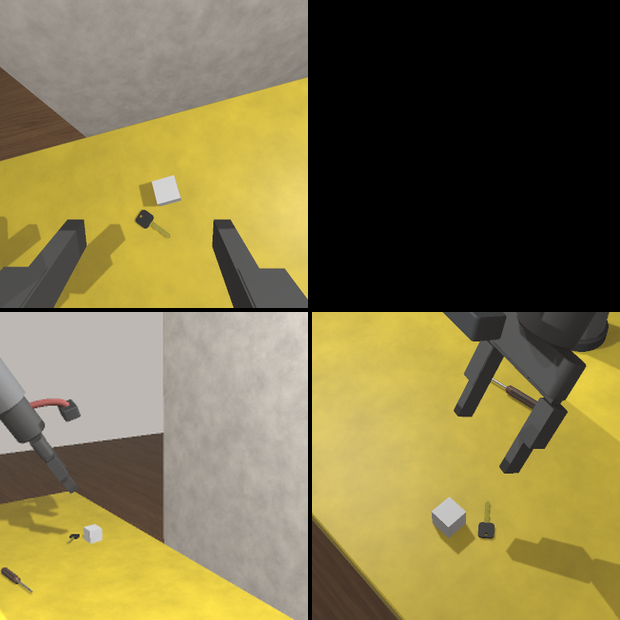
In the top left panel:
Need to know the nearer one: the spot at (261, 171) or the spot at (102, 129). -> The closer one is the spot at (261, 171).
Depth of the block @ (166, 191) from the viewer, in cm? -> The block @ (166, 191) sits about 26.0 cm away.
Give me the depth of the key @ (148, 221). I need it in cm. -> Close to 27.8 cm.
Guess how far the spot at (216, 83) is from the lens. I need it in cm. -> Close to 85.8 cm.
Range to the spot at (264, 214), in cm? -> Roughly 25.9 cm.
